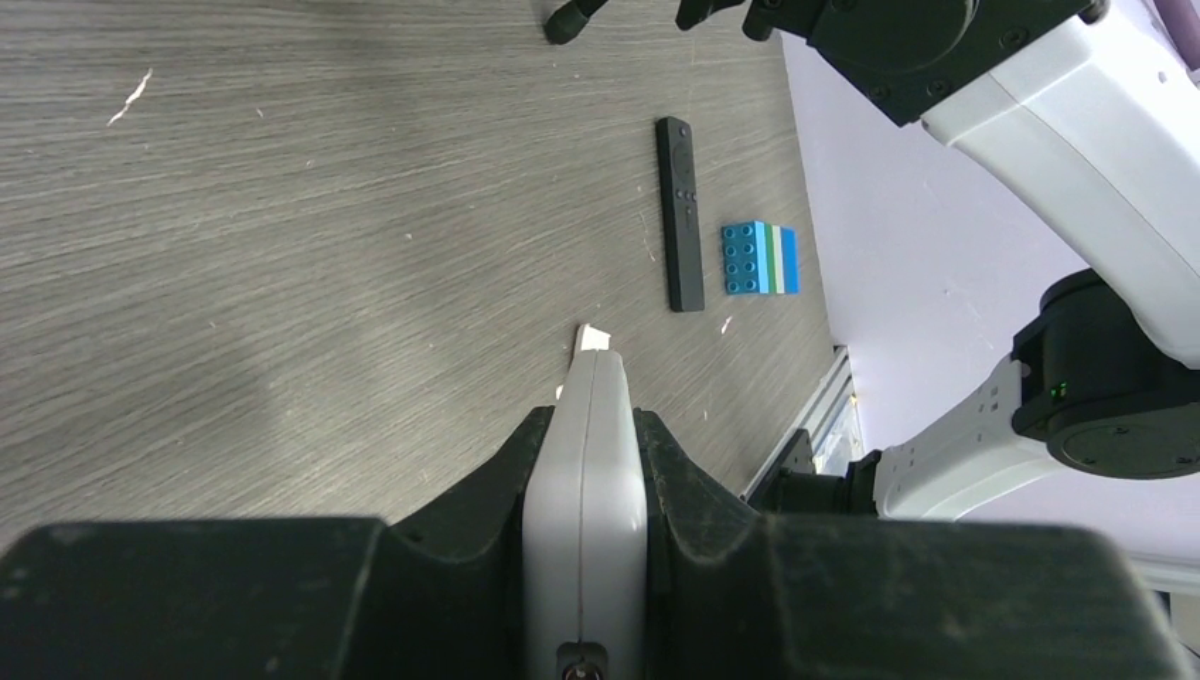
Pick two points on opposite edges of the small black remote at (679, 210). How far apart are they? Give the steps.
Physical size ≈ 14.9 cm
Edges: (673, 118), (687, 311)
Apparent size = √((687 - 673)² + (311 - 118)²) = 194 px
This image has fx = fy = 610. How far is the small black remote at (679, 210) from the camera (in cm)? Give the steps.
Distance = focal length · physical size / apparent size = 610 · 14.9 / 194 = 46.9 cm
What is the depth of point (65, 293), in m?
0.189
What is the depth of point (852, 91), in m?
0.696
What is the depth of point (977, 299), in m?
0.719
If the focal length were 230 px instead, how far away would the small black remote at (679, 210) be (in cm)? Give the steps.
Distance = focal length · physical size / apparent size = 230 · 14.9 / 194 = 17.7 cm
